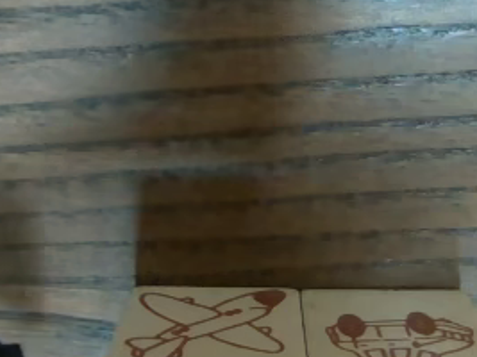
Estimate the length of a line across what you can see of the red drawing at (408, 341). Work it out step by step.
Physical span ~ 2.2 cm
Opposite edges: (331, 341), (472, 341)
Span in the image = 472 - 331 = 141 px
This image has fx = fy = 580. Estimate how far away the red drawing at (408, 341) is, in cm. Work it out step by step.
Depth = focal length * physical span / span in the image = 580 * 2.2 / 141 = 9.0 cm
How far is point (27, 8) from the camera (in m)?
0.092
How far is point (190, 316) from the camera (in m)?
0.095
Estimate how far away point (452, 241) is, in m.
0.105
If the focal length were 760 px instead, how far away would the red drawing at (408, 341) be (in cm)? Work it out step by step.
Depth = focal length * physical span / span in the image = 760 * 2.2 / 141 = 11.9 cm
